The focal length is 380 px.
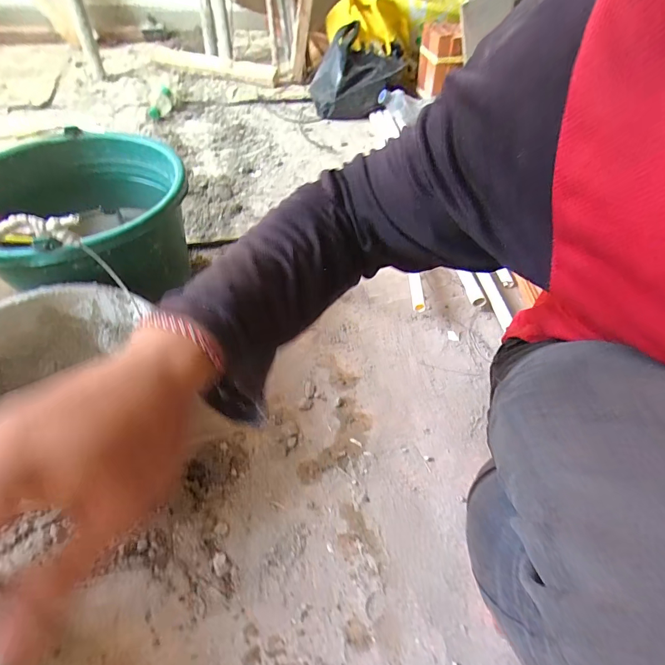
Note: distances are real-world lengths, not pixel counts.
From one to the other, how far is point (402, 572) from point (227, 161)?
37.85 inches

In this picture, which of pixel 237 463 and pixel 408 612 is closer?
pixel 408 612

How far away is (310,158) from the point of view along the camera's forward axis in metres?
1.014

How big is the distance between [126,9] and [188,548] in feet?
6.182

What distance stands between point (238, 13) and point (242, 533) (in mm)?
1549

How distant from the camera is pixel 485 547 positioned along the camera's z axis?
0.212 meters

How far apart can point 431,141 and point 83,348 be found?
488mm

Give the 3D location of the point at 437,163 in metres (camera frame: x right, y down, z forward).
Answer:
(0.062, -0.100, 0.225)

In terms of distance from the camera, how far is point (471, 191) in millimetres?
203

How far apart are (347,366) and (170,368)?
0.439 metres

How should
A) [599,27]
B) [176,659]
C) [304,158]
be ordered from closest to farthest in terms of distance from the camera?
[599,27] < [176,659] < [304,158]

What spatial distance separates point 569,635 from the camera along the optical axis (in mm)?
131

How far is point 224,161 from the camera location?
0.978m

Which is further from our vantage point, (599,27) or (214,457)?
(214,457)

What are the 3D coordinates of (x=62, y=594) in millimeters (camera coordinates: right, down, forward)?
(-100, 97, 142)

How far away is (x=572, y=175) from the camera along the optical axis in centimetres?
15.5

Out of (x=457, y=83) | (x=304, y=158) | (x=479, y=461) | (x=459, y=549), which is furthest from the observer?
(x=304, y=158)

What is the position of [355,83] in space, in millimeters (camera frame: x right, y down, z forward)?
(67, -721, 1106)

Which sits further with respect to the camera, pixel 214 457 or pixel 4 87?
pixel 4 87

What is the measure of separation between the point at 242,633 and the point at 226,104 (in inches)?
51.51

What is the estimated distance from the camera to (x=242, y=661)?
0.380 m

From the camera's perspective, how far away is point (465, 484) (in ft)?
1.650

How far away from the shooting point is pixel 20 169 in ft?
1.925
